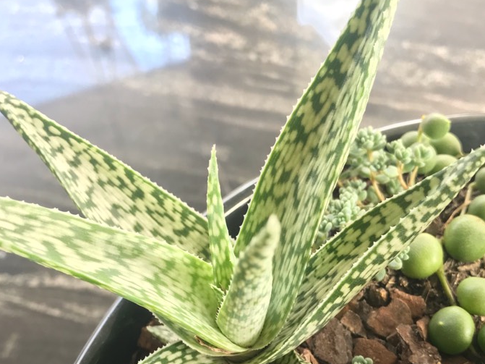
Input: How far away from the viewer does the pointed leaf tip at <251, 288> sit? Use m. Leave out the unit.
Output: 0.13
